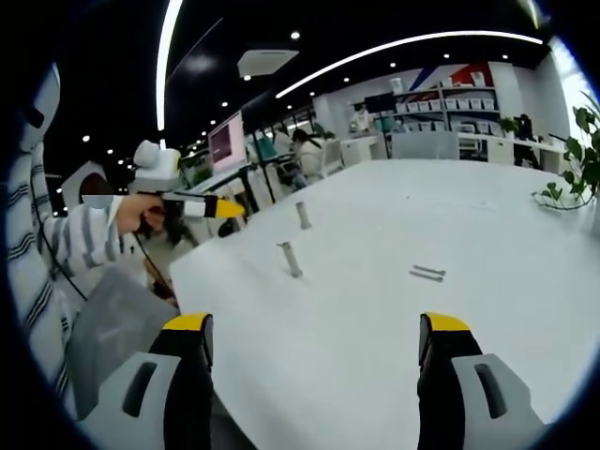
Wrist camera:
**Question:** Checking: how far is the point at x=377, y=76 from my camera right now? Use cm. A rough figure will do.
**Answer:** About 391 cm.

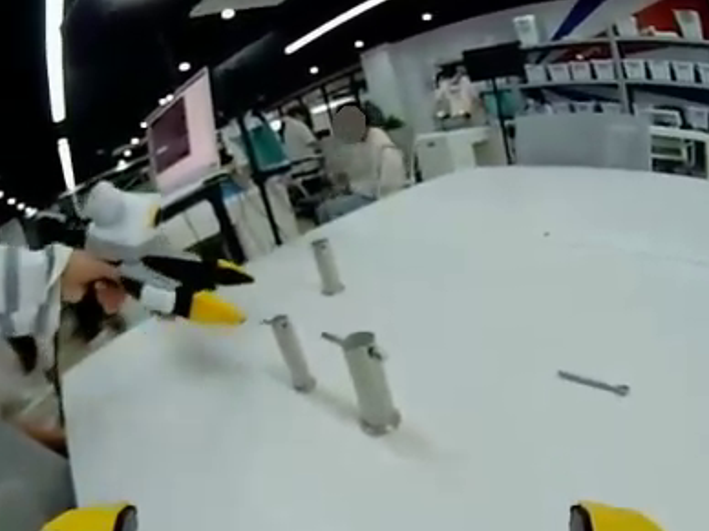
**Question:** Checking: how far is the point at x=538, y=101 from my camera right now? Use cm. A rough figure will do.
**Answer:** About 433 cm.

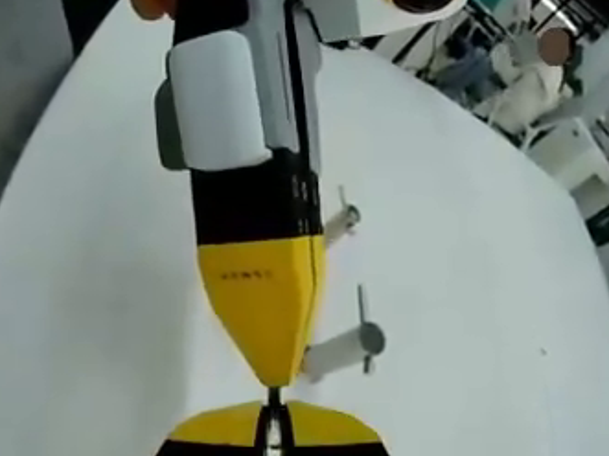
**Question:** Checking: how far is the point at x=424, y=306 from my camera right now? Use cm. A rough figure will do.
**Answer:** About 34 cm.

